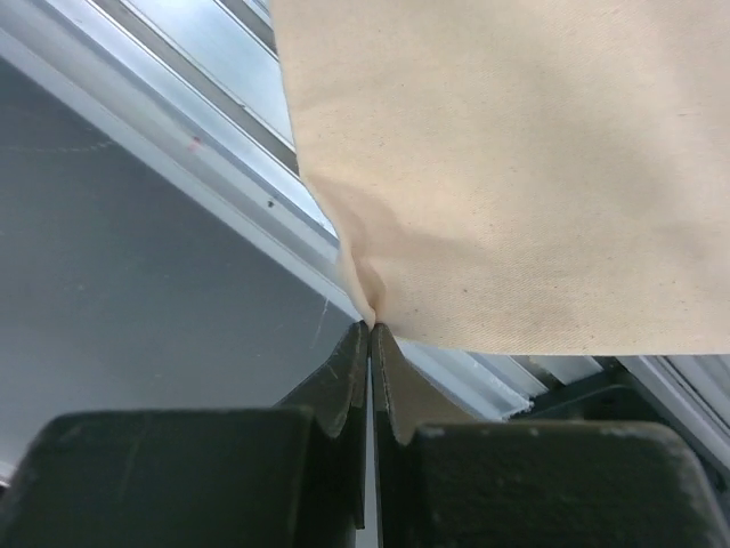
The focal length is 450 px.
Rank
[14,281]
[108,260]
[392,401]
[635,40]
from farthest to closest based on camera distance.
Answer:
[14,281] → [108,260] → [635,40] → [392,401]

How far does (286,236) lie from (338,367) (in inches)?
3.73

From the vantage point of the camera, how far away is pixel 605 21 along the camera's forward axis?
0.12 m

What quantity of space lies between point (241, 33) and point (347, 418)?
0.12 m

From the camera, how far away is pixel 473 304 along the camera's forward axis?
0.18 metres

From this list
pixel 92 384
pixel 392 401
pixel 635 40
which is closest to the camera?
pixel 392 401

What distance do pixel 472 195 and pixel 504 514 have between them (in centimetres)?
14.0

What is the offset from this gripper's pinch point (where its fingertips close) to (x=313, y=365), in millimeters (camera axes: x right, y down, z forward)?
(-31, 28, 93)

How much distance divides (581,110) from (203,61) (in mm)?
122

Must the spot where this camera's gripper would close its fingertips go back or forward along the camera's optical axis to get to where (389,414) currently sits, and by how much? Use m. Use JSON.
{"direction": "back", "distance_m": 0.072}

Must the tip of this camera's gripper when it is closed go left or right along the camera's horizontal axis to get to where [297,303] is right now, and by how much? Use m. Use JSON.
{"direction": "left", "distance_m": 0.035}

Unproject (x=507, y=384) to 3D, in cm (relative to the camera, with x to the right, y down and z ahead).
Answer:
(6.8, 5.3, 23.0)

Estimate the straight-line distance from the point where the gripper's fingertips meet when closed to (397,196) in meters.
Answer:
0.05

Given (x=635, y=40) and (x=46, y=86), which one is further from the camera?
(x=46, y=86)

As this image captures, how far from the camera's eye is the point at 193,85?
151mm

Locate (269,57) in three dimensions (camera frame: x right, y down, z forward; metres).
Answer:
(-0.033, -0.071, 0.142)

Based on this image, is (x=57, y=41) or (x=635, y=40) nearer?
(x=635, y=40)

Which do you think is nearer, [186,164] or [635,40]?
[635,40]

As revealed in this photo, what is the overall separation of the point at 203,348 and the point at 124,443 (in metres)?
0.23

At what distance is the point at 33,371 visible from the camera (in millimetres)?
292

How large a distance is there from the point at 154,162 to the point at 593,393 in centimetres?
22.3

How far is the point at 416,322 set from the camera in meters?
0.19

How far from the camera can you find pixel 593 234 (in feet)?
0.54

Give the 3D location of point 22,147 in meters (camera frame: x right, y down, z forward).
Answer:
(-0.140, -0.053, 0.177)

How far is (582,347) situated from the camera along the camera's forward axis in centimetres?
19.0

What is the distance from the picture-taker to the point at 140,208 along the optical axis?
18.8 centimetres

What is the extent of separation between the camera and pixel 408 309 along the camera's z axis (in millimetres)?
182
